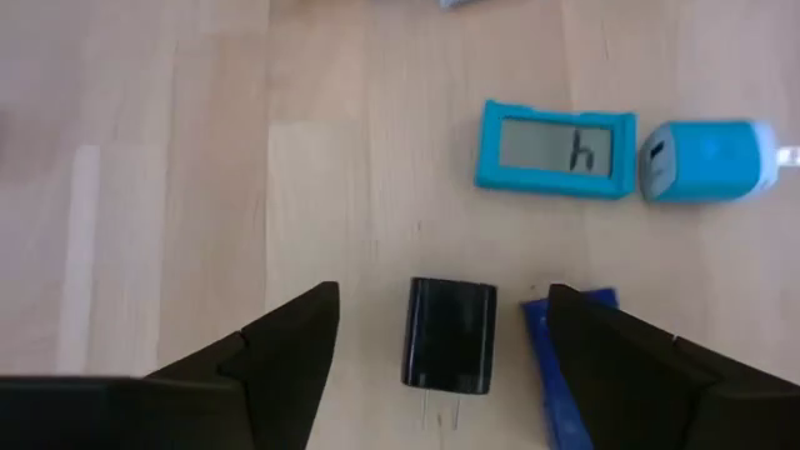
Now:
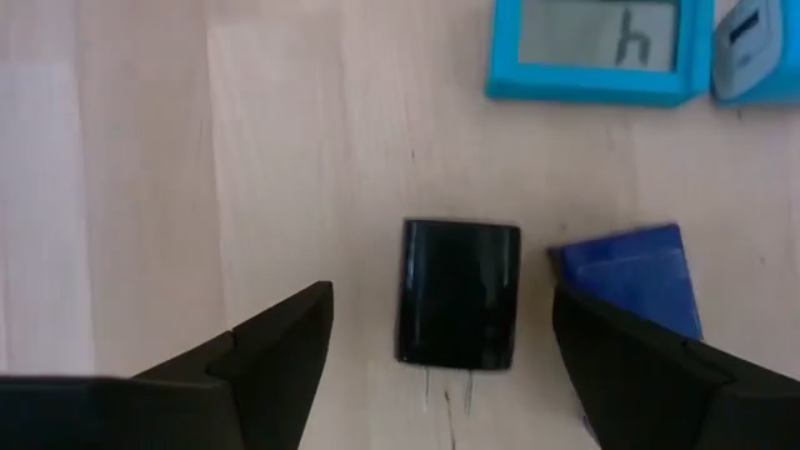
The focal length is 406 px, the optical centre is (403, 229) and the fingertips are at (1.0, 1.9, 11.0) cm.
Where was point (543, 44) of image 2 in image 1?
[518, 151]
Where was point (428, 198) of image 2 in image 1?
[429, 262]
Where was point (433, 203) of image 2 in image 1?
[433, 266]
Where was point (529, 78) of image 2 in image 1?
[507, 176]
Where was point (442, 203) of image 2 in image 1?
[440, 267]
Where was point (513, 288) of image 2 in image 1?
[490, 332]
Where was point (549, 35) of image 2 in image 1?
[522, 146]
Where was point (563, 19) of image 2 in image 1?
[532, 135]
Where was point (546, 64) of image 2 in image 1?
[521, 166]
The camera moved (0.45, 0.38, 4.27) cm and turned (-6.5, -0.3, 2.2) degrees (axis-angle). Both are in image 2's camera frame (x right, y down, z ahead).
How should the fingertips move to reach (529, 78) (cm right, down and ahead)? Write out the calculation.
Same point in image 1: (507, 176)
Lens distortion: small
Without the rotation = (507, 176) rotated by (6.5, 0.3, -2.2) degrees = (509, 124)
Disparity in y = 124 - 78 = 46 px
Pixels from centre = 124 - 229 = -105 px
Depth = (focal length × move down - pixels from centre × move ahead) / disparity = (406 × 0.38 - (-105) × 4.27) / 46 = (154.28 - (-448.35)) / 46 = 602.63 / 46 = 13.1 cm
Right of the camera = (x - centre x) × depth / focal length = (529 - 403) × 13.1 / 406 = 4.1 cm
Down from the camera = (y - centre y) × depth / focal length = (78 - 229) × 13.1 / 406 = -4.9 cm
Offset = (right, down, depth) - fingertips = (4.1, -4.9, 13.1) - (1.0, 1.9, 11.0) = (3.1, -6.8, 2.1) cm
Would the fingertips close on that exact spot? no
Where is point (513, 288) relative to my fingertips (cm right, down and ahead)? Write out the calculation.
Same point in image 1: (490, 332)
Lens distortion: small
Without the rotation = (490, 332) rotated by (6.5, 0.3, -2.2) degrees = (493, 281)
Disparity in x = 493 - 513 = -20 px
Pixels from centre = 493 - 403 = 90 px
Depth = (focal length × move right - pixels from centre × move ahead) / disparity = (406 × 0.45 - 90 × 4.27) / (-20) = (182.7 - 384.3) / (-20) = -201.6 / (-20) = 10.1 cm
Right of the camera = (x - centre x) × depth / focal length = (513 - 403) × 10.1 / 406 = 2.7 cm
Down from the camera = (y - centre y) × depth / focal length = (288 - 229) × 10.1 / 406 = 1.5 cm
Offset = (right, down, depth) - fingertips = (2.7, 1.5, 10.1) - (1.0, 1.9, 11.0) = (1.7, -0.4, -0.9) cm
Would the fingertips close on that exact spot? yes
